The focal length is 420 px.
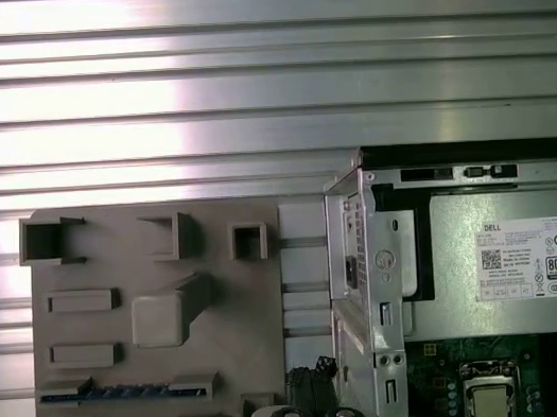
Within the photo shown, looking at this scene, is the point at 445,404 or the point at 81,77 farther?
the point at 81,77

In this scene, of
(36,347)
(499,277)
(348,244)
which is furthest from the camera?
(36,347)

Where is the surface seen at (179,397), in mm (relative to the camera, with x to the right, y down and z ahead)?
(-81, 155, 339)

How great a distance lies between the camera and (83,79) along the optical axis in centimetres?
38.6

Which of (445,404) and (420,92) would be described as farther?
(420,92)

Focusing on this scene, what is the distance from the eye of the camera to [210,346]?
1.195 feet

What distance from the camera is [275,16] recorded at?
388 millimetres

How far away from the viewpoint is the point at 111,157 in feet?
1.251

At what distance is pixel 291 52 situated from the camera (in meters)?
0.386

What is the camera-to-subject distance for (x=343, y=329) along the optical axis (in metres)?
0.298

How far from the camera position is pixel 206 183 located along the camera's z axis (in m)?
0.380

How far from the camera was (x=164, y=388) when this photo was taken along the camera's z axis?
0.348 metres

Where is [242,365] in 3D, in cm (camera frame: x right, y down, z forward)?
(-3.2, 13.8, 36.4)

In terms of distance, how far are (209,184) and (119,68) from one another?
13.4cm

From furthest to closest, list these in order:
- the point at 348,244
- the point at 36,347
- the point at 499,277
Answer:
the point at 36,347 > the point at 348,244 > the point at 499,277

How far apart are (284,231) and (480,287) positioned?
189mm

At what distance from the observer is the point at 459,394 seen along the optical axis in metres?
0.346

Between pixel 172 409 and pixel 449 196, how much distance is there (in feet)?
0.960

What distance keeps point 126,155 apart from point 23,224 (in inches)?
3.98

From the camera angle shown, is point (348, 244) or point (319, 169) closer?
point (348, 244)

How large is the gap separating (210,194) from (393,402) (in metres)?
0.239

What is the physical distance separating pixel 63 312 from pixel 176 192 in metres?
0.144

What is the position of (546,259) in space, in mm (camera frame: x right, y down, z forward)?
(143, 27, 218)
